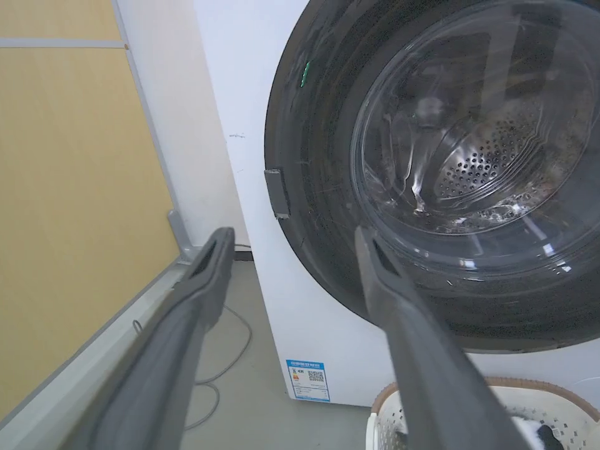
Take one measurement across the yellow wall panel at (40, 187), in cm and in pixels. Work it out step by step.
Actual span ≈ 76.8 cm
Endpoints: (40, 47), (40, 382)
Span in the image = 382 - 47 = 335 px
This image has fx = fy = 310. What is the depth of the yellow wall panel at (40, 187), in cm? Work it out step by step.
Depth = focal length * actual span / span in the image = 310 * 76.8 / 335 = 71.1 cm
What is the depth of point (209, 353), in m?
0.80
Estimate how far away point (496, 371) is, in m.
0.46
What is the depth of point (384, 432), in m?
0.45
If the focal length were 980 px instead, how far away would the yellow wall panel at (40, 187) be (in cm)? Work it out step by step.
Depth = focal length * actual span / span in the image = 980 * 76.8 / 335 = 224.7 cm
